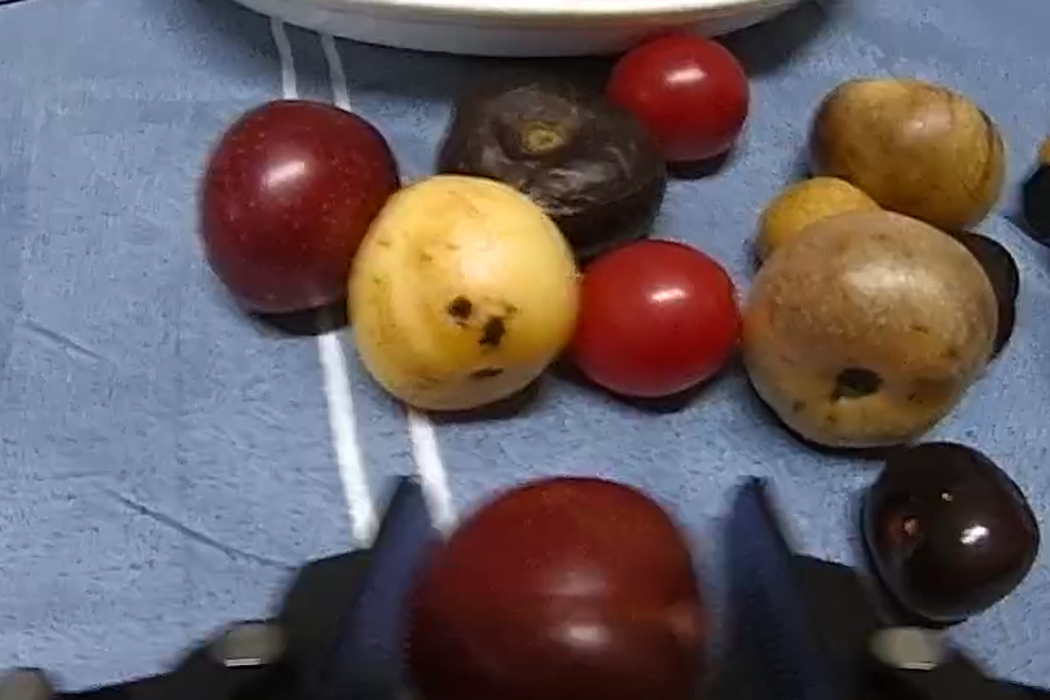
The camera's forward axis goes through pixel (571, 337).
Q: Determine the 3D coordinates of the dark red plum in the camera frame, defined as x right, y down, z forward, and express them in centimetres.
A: (-0.2, 4.1, 8.6)
